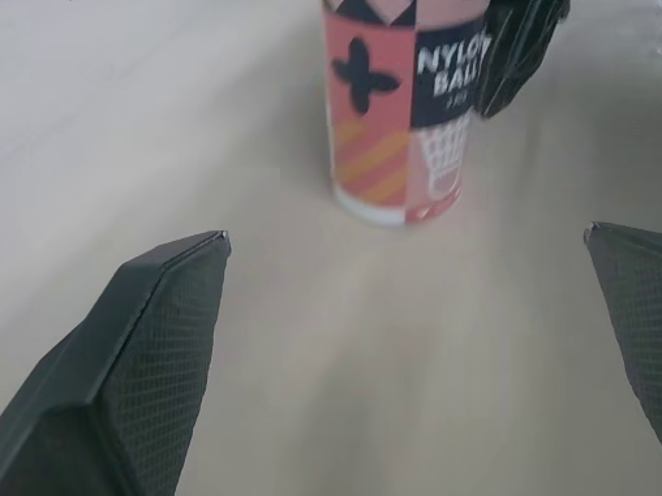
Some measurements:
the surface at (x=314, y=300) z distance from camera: 8.2 inches
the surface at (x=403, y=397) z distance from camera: 6.9 inches
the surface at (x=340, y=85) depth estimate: 7.9 inches
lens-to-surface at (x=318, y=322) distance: 7.9 inches
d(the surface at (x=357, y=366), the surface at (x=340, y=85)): 4.3 inches
